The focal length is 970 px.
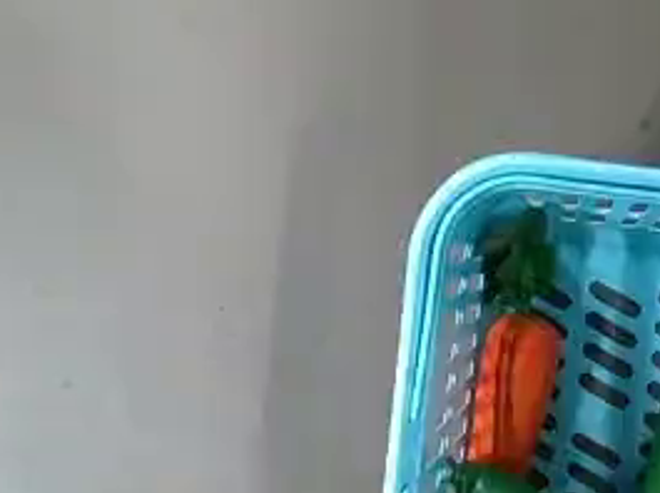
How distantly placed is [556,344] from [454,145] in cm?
13.4

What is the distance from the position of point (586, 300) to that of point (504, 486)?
122 millimetres

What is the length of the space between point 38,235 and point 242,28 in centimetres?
17.9

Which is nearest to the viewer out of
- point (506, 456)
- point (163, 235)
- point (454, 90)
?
point (506, 456)

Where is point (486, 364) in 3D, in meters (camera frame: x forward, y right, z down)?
(0.531, 0.088, 0.066)

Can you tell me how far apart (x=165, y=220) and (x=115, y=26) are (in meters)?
0.120

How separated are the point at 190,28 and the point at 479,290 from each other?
0.778 feet

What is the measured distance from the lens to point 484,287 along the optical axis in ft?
1.808

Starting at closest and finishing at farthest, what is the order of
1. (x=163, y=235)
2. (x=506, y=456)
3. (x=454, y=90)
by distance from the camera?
(x=506, y=456), (x=454, y=90), (x=163, y=235)

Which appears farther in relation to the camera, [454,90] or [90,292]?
[90,292]

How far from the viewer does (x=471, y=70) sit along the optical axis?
0.573 m

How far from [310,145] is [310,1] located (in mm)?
85

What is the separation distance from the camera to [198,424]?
61.1 cm

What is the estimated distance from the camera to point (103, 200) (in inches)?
24.67

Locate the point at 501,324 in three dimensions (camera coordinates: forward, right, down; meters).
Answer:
(0.532, 0.096, 0.044)

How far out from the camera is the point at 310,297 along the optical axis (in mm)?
595

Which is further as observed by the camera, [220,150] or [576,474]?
[220,150]

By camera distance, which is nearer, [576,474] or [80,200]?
[576,474]

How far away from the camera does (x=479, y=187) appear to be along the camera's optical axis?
1.373 feet

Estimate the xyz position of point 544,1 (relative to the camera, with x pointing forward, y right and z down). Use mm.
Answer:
(563, 126, -144)

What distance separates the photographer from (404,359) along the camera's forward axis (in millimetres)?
425

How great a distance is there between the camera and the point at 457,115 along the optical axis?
0.575m

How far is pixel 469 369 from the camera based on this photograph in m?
0.527
